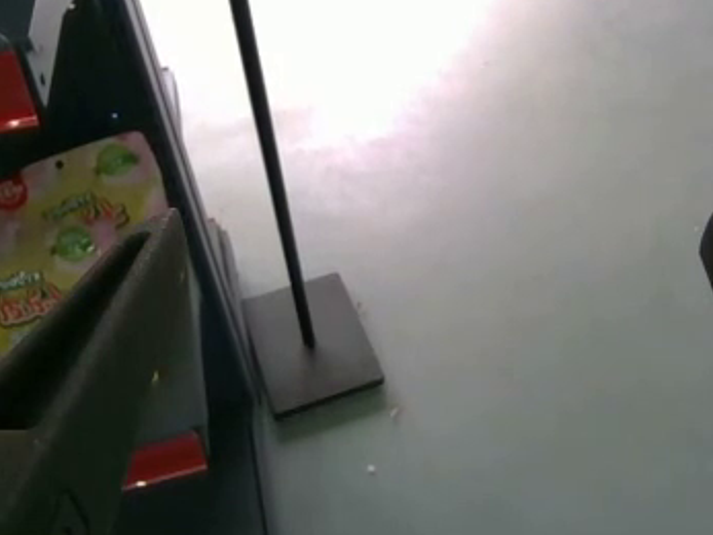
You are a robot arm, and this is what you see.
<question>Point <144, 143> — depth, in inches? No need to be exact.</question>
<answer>Approximately 28 inches.</answer>
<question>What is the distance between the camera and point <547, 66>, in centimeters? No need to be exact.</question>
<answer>Approximately 206 centimeters.</answer>
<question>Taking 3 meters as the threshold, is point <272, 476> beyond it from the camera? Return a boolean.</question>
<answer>False</answer>
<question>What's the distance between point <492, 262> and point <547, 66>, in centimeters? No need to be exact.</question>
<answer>Approximately 84 centimeters.</answer>
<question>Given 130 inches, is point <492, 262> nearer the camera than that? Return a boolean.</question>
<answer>True</answer>
